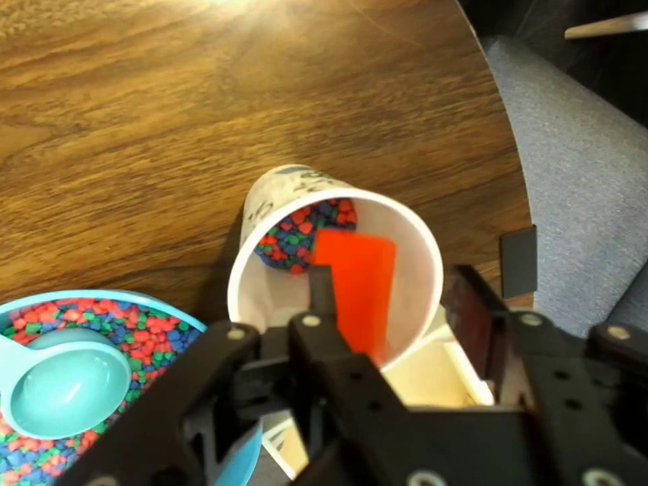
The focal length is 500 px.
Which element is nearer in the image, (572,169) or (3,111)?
(3,111)

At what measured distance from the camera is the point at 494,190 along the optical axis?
0.330 meters

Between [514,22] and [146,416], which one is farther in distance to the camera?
[514,22]

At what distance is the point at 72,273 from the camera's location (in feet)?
0.944

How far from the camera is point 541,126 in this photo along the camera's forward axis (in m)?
0.910

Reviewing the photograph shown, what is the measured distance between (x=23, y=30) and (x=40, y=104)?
36mm

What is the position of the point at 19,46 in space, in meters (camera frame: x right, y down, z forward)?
(-0.154, -0.099, 0.243)

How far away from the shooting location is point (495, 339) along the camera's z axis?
13.3cm

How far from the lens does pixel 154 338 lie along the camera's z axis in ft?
0.913

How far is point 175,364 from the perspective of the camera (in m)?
0.105

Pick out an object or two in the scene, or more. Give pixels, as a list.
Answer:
- cup (273, 196)
- block (361, 291)

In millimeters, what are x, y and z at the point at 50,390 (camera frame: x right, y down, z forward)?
(-153, 83, 270)

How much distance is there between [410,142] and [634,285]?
3.080 feet

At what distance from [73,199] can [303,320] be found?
207 mm

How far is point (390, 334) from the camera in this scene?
0.229m

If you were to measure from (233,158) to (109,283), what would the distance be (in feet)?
0.352

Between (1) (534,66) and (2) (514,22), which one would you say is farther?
(2) (514,22)

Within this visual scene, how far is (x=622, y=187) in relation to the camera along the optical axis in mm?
967
